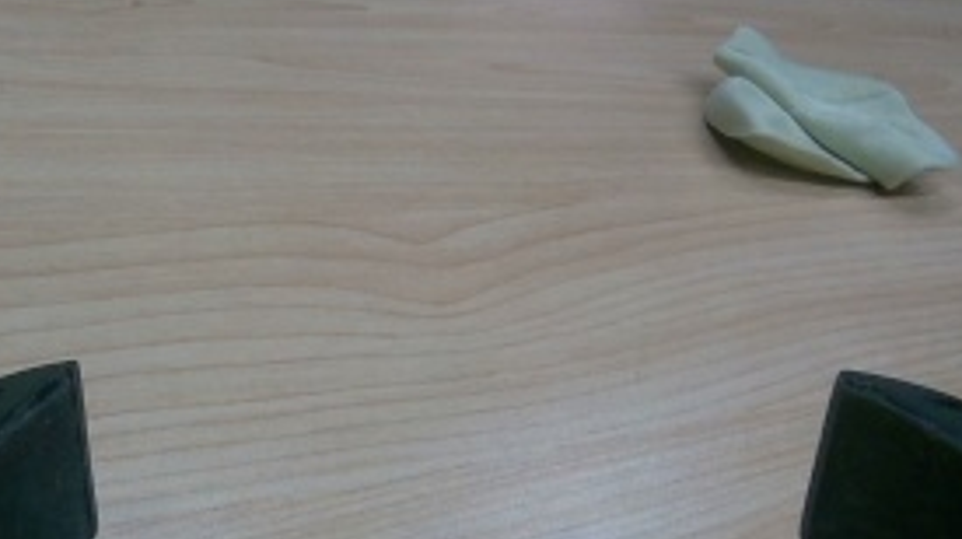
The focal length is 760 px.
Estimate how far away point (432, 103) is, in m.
0.270
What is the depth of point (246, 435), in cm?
15.3
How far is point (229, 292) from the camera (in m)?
0.181
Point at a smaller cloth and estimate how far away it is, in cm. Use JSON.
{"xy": [823, 117], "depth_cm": 28.5}
